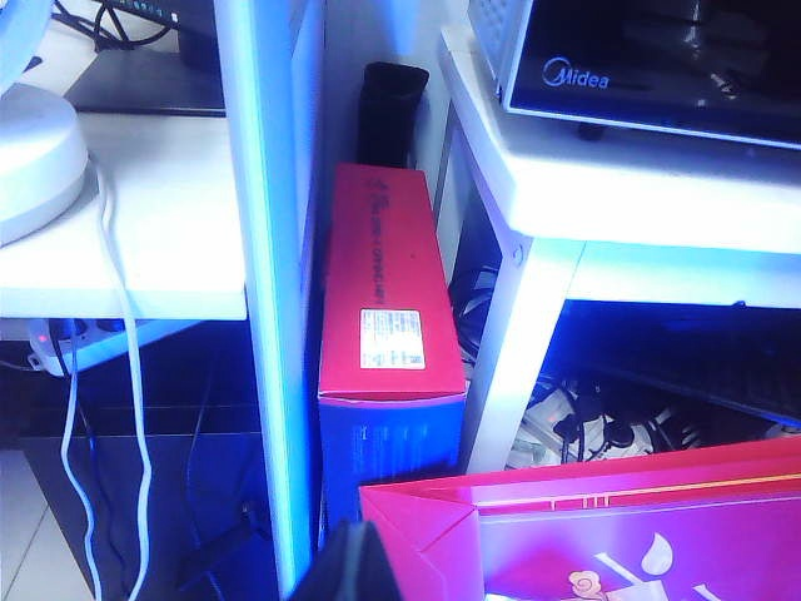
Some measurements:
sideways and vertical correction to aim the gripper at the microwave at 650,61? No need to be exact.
right: 15 cm; up: 4 cm
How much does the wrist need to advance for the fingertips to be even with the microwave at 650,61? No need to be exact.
32 cm
